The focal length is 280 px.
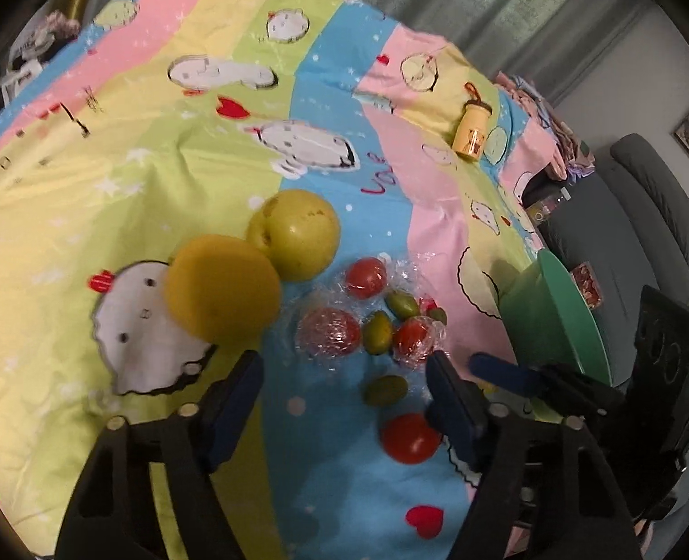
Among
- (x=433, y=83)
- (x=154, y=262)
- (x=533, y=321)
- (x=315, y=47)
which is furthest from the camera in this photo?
(x=433, y=83)

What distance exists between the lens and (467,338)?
8.26 inches

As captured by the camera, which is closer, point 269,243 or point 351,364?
point 269,243

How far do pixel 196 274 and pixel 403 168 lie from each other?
285 millimetres

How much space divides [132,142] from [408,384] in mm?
258

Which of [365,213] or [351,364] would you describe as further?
[365,213]

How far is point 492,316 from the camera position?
216 millimetres

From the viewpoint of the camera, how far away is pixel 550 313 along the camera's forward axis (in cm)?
18.1

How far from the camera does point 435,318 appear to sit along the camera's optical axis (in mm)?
203

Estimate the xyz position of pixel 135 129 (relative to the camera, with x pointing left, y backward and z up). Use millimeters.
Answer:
(162, -144, 117)

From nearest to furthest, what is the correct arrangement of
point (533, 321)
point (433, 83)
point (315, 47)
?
point (533, 321)
point (315, 47)
point (433, 83)

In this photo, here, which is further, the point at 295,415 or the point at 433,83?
the point at 433,83

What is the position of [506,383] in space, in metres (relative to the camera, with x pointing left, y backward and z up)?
(-0.111, -0.156, -0.071)

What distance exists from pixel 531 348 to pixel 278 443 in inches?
8.29

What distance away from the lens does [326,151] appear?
0.814ft

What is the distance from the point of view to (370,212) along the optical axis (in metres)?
0.224

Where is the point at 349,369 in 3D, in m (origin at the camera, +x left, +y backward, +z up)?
(-0.003, -0.163, -0.055)

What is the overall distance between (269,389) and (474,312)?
0.582ft

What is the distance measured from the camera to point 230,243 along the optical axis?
11.9cm

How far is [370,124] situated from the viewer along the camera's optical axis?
14.16 inches

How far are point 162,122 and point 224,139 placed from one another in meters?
0.057

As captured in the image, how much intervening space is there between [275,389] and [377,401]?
5.9 centimetres

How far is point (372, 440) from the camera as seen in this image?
0.468 ft
